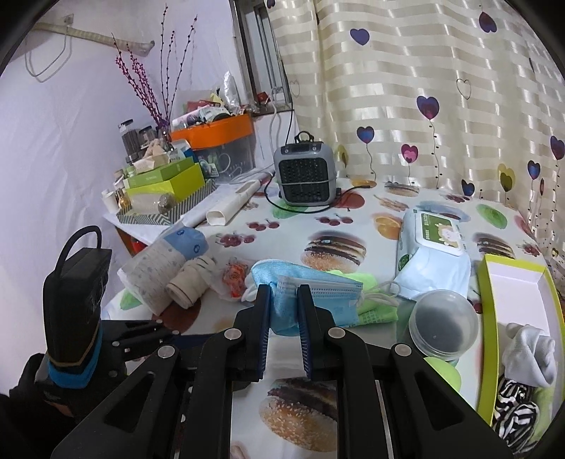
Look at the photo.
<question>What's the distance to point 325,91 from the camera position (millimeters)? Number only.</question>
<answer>474</answer>
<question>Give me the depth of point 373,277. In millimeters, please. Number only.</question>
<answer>267</answer>
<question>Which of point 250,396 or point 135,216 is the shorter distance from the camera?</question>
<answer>point 250,396</answer>
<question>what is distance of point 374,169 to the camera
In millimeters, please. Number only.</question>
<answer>524</answer>
